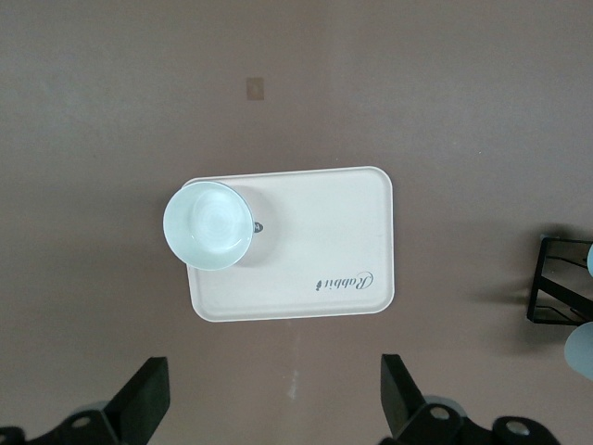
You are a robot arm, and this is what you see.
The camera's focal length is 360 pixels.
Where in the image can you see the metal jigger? no metal jigger visible
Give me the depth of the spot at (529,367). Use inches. around 22.3 in
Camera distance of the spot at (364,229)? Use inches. around 20.8 in
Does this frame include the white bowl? yes
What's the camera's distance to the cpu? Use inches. cpu not found
